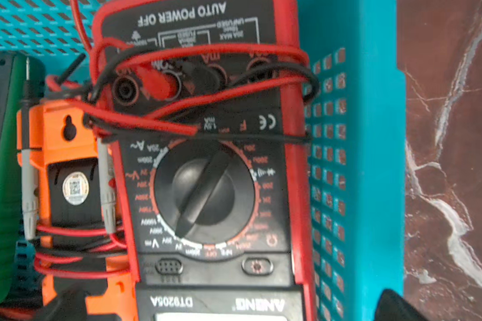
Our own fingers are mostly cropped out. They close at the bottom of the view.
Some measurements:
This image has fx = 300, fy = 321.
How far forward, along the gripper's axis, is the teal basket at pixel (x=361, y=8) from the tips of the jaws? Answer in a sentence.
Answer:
Counting only the direction the gripper points, the teal basket at pixel (x=361, y=8) is ahead of the jaw tips by 6.2 centimeters.
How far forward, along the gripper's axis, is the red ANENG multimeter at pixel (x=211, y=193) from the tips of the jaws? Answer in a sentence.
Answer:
Counting only the direction the gripper points, the red ANENG multimeter at pixel (x=211, y=193) is ahead of the jaw tips by 4.2 centimeters.
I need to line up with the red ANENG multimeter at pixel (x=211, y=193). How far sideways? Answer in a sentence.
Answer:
The left/right gap between the gripper fingers and the red ANENG multimeter at pixel (x=211, y=193) measures 0.7 centimeters to the left.
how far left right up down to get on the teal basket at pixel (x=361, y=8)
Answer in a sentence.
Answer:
You point straight at the teal basket at pixel (x=361, y=8) after moving 5.1 centimeters to the right and 7.6 centimeters up.
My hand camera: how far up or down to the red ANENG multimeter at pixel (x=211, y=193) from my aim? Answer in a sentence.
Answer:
In the wrist camera image, the vertical offset of the red ANENG multimeter at pixel (x=211, y=193) from the gripper's pointing line is 0.9 centimeters up.
